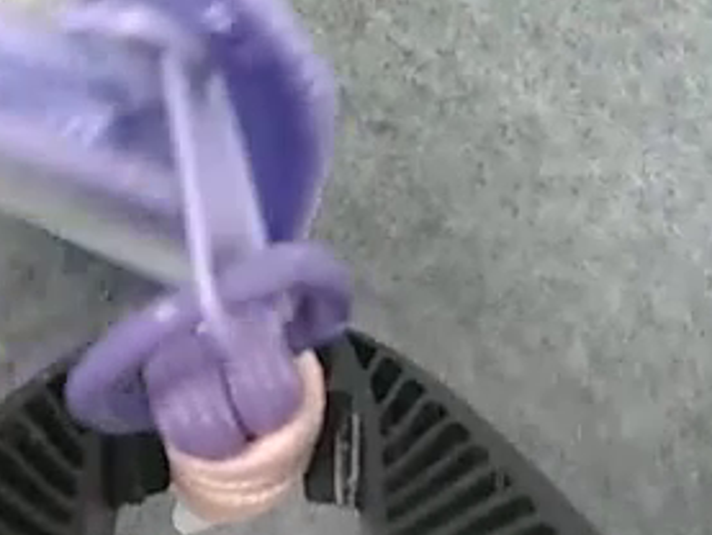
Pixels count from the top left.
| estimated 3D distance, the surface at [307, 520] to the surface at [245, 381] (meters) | 0.171 |
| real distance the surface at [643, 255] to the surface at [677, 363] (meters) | 0.030 |
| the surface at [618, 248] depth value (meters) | 0.317 |
